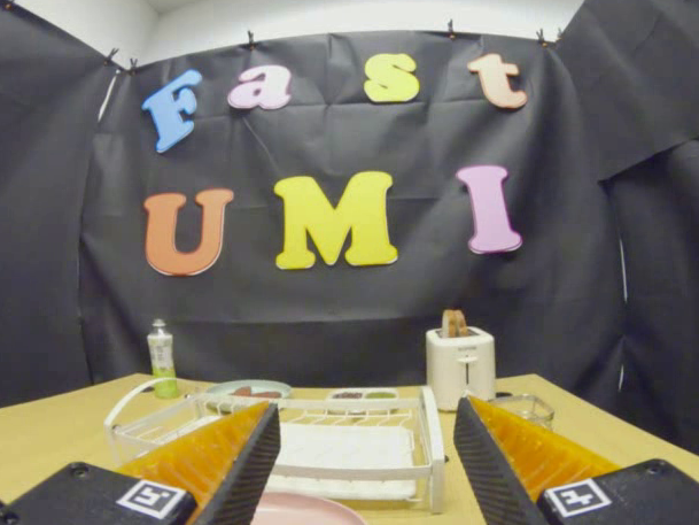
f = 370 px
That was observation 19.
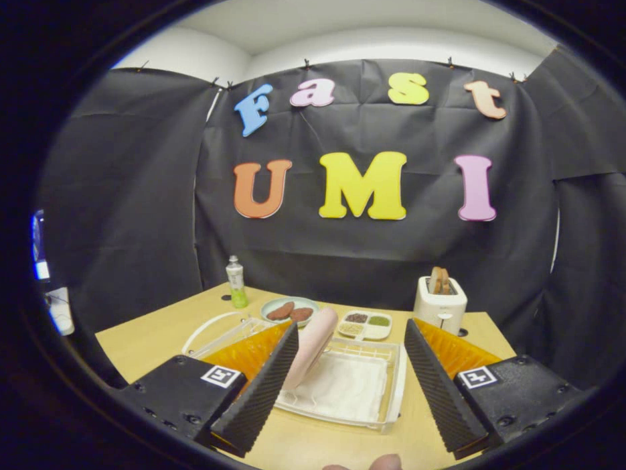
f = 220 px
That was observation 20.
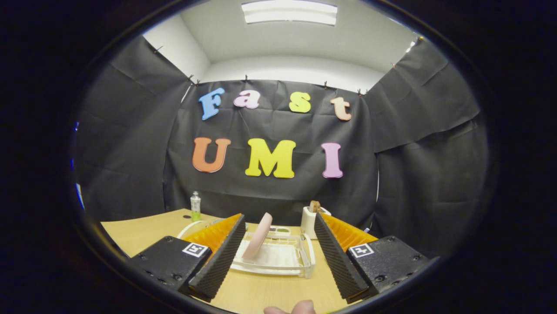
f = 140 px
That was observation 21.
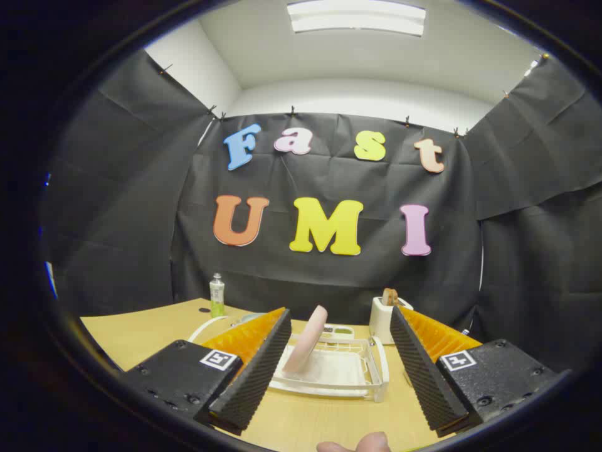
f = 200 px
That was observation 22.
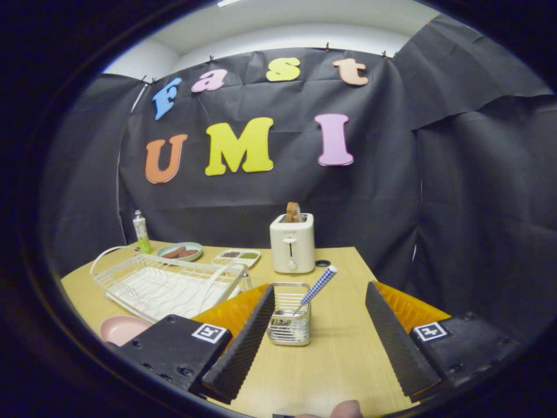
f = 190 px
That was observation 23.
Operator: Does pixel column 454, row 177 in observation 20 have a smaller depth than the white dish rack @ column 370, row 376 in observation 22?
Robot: No
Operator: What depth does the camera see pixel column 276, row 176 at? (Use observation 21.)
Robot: About 958 millimetres
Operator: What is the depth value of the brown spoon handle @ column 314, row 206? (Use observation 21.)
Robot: About 697 millimetres
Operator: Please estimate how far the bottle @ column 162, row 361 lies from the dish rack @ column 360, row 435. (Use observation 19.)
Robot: About 493 millimetres
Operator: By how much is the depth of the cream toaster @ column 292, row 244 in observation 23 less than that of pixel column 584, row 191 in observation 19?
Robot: 482 millimetres
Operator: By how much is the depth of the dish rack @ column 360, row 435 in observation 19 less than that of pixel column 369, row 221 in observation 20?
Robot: 297 millimetres
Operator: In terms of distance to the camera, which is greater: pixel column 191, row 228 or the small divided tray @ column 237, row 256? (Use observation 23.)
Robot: Pixel column 191, row 228
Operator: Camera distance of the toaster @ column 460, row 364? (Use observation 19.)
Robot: About 637 millimetres
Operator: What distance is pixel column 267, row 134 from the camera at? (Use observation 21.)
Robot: About 1016 millimetres
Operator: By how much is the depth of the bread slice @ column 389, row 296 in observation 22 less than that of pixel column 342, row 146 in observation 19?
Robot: 451 millimetres
